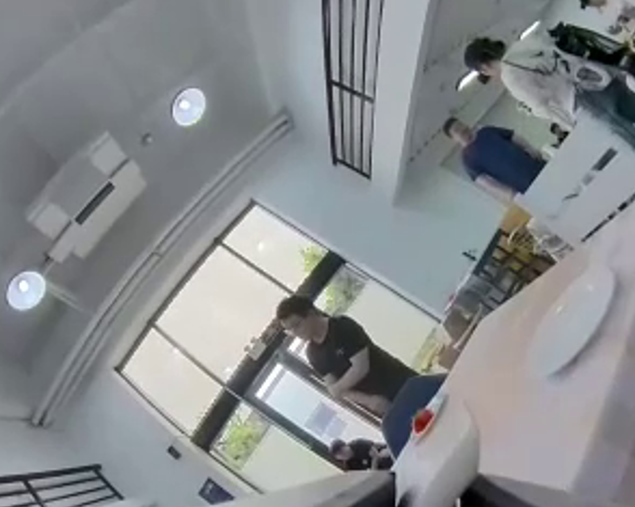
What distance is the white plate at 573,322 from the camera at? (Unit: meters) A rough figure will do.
0.3 meters.
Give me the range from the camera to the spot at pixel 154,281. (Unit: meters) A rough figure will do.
4.8 meters.
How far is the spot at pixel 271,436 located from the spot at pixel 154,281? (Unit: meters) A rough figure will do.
2.7 meters.
